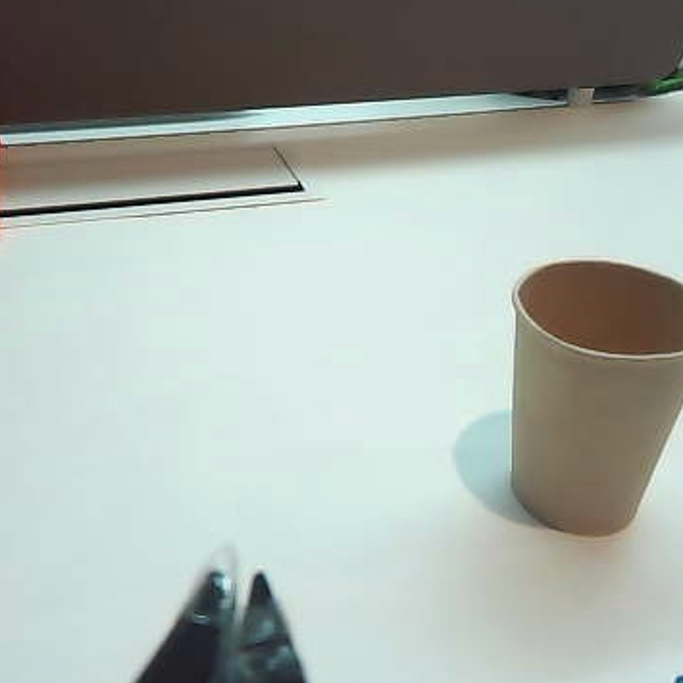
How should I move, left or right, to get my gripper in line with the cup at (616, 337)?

Confirmed: right.

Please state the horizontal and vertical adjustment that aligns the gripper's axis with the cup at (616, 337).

It's 5.2 inches to the right and 5.1 inches down.

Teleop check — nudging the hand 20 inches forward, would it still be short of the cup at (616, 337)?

no

